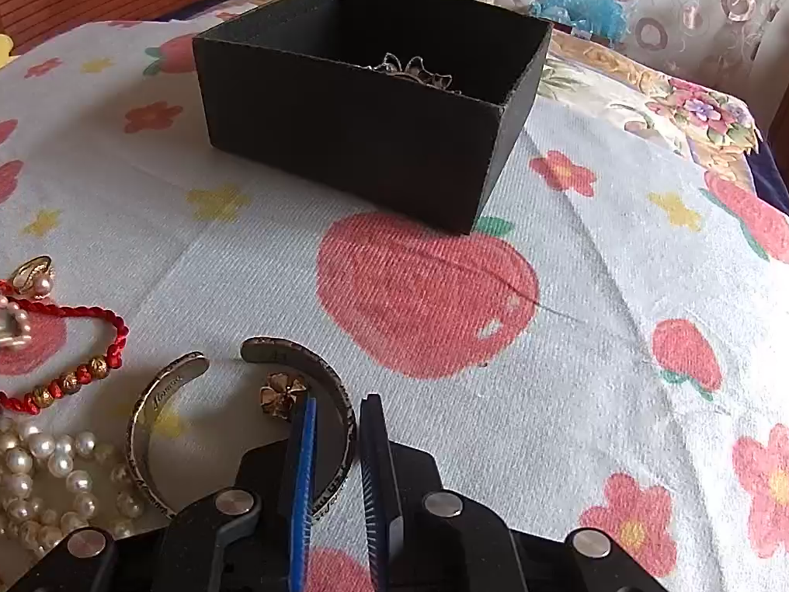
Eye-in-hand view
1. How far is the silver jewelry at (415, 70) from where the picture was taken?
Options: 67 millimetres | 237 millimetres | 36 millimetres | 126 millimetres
237 millimetres
